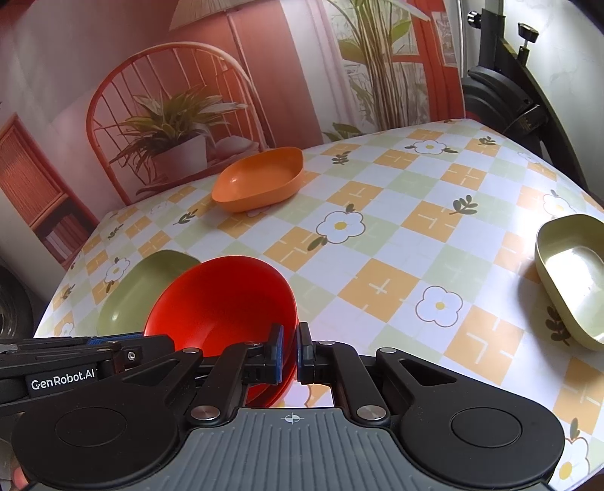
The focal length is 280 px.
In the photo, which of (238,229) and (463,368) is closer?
(463,368)

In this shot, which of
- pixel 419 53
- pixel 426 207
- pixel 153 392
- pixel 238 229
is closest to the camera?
pixel 153 392

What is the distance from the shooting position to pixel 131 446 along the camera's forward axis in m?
0.04

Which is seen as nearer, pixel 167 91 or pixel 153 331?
pixel 153 331

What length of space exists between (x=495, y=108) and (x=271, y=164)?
24.65 inches

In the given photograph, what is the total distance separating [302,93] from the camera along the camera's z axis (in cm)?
54.3

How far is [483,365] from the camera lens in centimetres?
16.8

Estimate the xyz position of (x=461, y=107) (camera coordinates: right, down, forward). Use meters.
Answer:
(0.439, -0.398, 0.535)

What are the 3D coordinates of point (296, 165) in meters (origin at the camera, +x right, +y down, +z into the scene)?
(0.012, -0.156, 0.430)

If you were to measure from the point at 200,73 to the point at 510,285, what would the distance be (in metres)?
0.63

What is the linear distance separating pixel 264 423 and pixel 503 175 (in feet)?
1.38

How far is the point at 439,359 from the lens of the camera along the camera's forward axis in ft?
0.61

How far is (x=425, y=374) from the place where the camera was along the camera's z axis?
74mm

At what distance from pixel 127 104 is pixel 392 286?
62.7 cm

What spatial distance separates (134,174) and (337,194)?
53.2 centimetres

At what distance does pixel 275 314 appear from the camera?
0.18m

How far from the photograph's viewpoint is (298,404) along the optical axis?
0.652 feet

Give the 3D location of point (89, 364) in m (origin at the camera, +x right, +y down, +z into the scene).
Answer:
(-0.091, 0.046, 0.099)

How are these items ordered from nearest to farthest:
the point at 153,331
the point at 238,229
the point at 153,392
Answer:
the point at 153,392
the point at 153,331
the point at 238,229

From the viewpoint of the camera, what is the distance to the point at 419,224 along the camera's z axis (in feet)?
0.94

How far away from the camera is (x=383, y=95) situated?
547mm

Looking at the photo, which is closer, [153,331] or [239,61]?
[153,331]

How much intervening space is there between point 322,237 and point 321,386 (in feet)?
0.56
